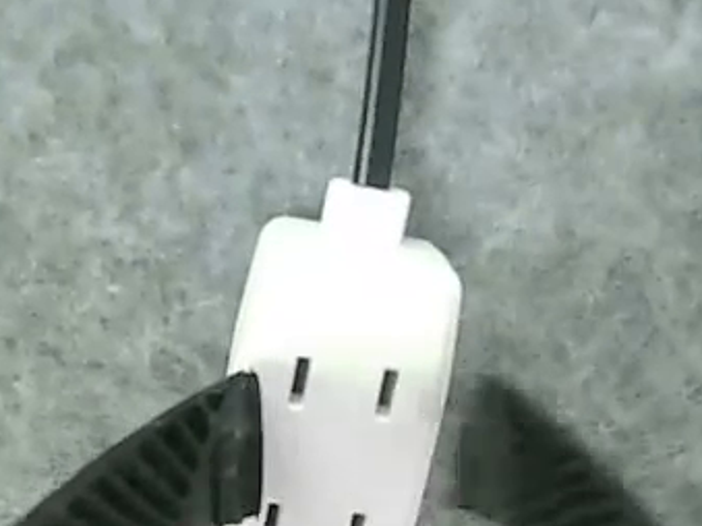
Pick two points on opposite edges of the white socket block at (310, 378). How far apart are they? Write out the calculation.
Physical size: about 3.1 cm
Endpoints: (229, 365), (445, 401)
Size in pixels = sqrt((445 - 229)^2 + (401 - 365)^2) = 219 px
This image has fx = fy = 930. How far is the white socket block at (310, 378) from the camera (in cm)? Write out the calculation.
Depth = focal length * physical size / size in pixels = 930 * 3.1 / 219 = 13.2 cm
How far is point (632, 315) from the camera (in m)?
0.15
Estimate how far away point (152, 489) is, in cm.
10.6
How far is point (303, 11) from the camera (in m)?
0.13
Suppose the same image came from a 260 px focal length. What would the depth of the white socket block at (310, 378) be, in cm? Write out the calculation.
Depth = focal length * physical size / size in pixels = 260 * 3.1 / 219 = 3.7 cm
